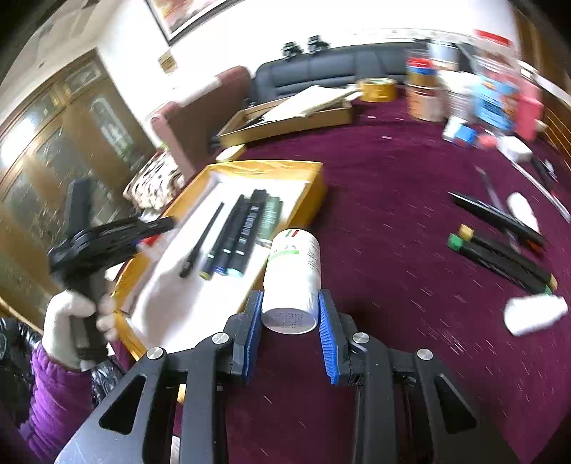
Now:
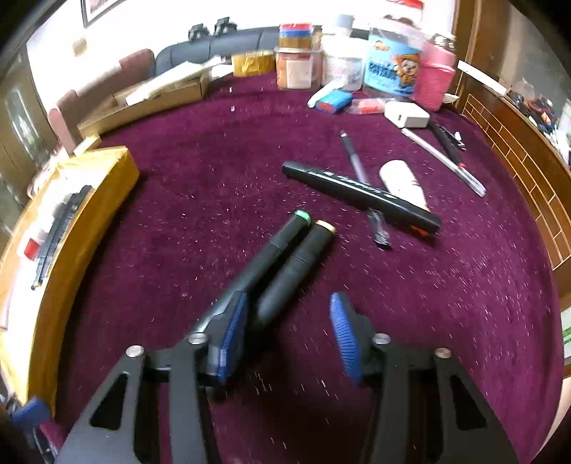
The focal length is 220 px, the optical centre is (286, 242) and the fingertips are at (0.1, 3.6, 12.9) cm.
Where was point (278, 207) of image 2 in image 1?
[453, 225]
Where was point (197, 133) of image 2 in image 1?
[365, 156]
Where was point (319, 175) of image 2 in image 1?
[477, 204]
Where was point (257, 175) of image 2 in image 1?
[430, 199]
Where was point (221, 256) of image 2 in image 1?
[425, 259]
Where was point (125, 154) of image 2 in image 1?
[320, 167]
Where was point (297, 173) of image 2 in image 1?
[462, 201]
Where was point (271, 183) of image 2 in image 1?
[442, 207]
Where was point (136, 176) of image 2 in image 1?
[326, 189]
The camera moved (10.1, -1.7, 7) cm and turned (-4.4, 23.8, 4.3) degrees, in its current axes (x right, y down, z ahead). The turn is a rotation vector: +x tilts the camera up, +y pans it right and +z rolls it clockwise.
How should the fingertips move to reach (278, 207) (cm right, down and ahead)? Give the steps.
In image 1: (453, 225)
Lens distortion: too large to triangulate
Depth ≈ 18.6 cm
Right of the camera = (x - centre x) * depth / focal length = (278 - 286) * 18.6 / 220 = -0.7 cm
Down from the camera = (y - centre y) * depth / focal length = (207 - 242) * 18.6 / 220 = -3.0 cm
From the fingertips = (right, down, depth) - fingertips = (-0.7, -3.0, 18.6) - (0.1, 3.6, 12.9) = (-0.8, -6.6, 5.7) cm
If I closed now, would that point be between the fingertips? no
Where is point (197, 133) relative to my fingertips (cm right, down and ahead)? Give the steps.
In image 1: (365, 156)
Lens distortion: too large to triangulate
Depth ≈ 26.1 cm
Right of the camera ≈ -12.4 cm
Down from the camera ≈ -15.1 cm
From the fingertips = (right, down, depth) - fingertips = (-12.4, -15.1, 26.1) - (0.1, 3.6, 12.9) = (-12.5, -18.7, 13.2) cm
If I closed now, would that point be between the fingertips? no
